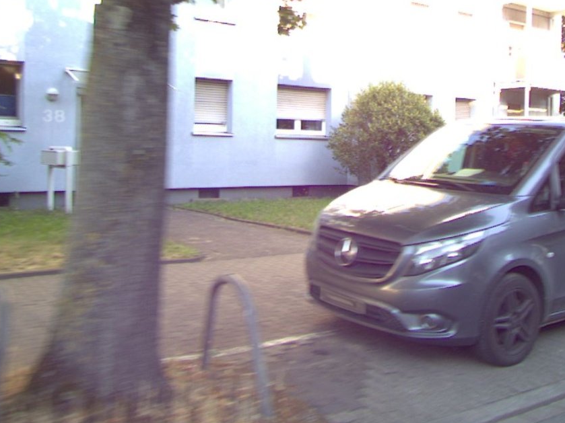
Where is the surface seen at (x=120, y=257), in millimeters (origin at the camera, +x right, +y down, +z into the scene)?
(-1943, 530, 8244)

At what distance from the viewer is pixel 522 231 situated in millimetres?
4844

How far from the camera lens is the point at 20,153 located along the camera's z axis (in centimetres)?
1415

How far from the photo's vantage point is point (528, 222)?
4908mm

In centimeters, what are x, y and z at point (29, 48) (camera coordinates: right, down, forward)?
(-531, -332, 1414)

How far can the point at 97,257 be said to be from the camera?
8.21 meters

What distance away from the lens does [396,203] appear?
16.7 ft

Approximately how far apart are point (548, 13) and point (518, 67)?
3765 millimetres

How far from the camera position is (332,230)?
17.6 ft

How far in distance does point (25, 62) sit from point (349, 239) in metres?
11.2

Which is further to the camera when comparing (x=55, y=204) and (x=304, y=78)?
(x=304, y=78)

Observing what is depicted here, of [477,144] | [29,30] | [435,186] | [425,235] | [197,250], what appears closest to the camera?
[425,235]

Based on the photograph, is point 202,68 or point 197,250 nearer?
point 197,250

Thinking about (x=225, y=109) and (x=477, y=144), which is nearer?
(x=477, y=144)

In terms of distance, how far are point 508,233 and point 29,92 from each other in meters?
12.0

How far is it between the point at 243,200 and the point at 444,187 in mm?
11122

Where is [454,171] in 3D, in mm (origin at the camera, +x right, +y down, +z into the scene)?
(1488, -328, 5703)

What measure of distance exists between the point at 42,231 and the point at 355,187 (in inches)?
218

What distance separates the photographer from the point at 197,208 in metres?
14.8

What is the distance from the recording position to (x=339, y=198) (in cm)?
577

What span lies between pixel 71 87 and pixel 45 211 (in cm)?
322

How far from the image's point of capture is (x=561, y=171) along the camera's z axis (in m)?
5.13

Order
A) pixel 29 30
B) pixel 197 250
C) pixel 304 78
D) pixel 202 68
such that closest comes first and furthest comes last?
pixel 197 250, pixel 29 30, pixel 202 68, pixel 304 78
